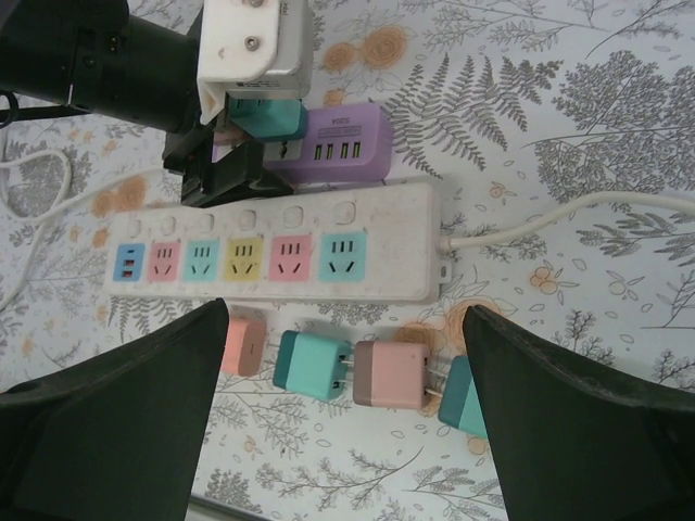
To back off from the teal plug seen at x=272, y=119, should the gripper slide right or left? right
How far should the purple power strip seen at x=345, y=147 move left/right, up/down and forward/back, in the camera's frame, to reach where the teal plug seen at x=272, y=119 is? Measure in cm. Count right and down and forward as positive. [-5.2, -1.7, -0.9]
